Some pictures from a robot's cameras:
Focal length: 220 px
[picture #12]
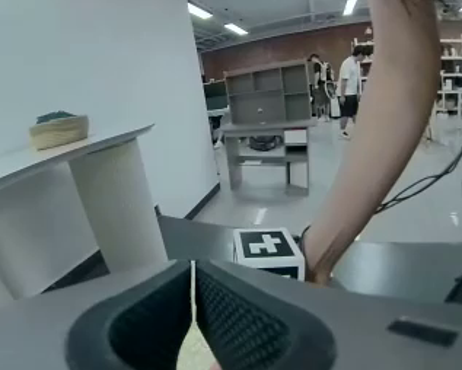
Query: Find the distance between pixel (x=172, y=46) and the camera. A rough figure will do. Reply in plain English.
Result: The camera's distance to pixel (x=172, y=46) comes out to 1.6 m.
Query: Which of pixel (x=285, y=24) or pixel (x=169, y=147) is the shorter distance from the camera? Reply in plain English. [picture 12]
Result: Comparing pixel (x=285, y=24) and pixel (x=169, y=147), the smaller distance from the camera belongs to pixel (x=169, y=147).
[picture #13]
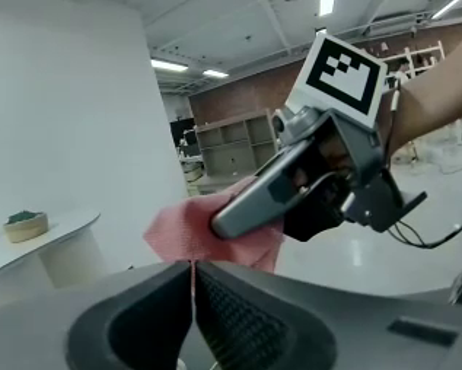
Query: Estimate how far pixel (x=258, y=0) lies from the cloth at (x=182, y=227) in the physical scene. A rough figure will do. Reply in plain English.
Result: The 3D distance between the cloth at (x=182, y=227) and pixel (x=258, y=0) comes to 3.0 m.
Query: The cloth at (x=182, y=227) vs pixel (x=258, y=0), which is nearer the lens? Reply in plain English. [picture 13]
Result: Between the cloth at (x=182, y=227) and pixel (x=258, y=0), the one closer to the camera is the cloth at (x=182, y=227).
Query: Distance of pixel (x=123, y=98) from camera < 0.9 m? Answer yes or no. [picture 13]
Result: No.
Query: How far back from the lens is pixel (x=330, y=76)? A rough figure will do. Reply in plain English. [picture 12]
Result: Measured from the camera, pixel (x=330, y=76) is 4.1 m away.
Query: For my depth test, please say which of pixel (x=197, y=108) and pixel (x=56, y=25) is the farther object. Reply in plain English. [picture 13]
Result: Measured from the camera, the farther of pixel (x=197, y=108) and pixel (x=56, y=25) is pixel (x=197, y=108).
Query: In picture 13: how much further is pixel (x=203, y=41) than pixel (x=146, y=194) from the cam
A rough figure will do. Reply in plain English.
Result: The depth of pixel (x=203, y=41) minus the depth of pixel (x=146, y=194) comes out to 1.5 m.
